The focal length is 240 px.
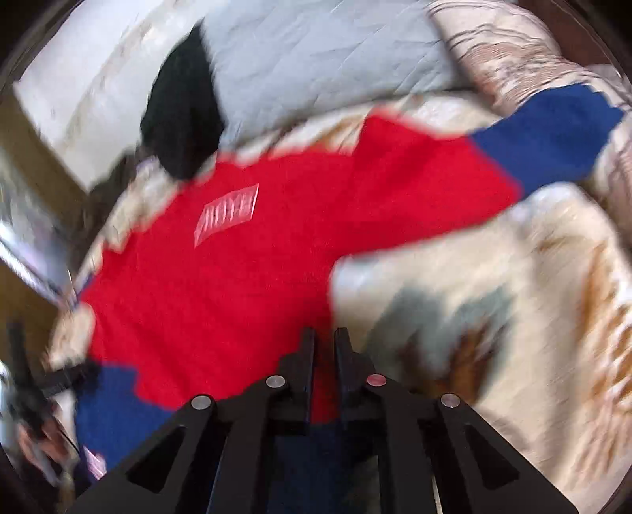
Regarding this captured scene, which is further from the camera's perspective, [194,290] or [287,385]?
[194,290]

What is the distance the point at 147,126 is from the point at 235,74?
0.30 m

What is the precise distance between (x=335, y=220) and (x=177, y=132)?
387mm

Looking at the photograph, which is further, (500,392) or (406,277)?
(406,277)

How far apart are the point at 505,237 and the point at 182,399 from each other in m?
0.25

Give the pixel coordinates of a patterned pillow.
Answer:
(513, 51)

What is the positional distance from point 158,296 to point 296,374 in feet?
0.68

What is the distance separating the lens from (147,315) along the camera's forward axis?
20.4 cm

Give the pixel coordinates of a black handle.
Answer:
(30, 410)

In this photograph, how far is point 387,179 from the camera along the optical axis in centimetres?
16.6

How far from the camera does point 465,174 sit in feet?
0.48

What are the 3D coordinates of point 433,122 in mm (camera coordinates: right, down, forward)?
(131, -170, 222)

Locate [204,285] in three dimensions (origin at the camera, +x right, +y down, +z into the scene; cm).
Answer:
(-10.1, 1.4, 19.5)

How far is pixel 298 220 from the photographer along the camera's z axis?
0.656 feet

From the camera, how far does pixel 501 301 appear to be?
10.8 cm

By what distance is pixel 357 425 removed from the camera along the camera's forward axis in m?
0.06

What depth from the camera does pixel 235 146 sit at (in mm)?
382

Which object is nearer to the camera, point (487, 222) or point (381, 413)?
point (381, 413)

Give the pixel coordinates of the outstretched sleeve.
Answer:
[553,131]

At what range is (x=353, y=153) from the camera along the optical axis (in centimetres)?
22.0
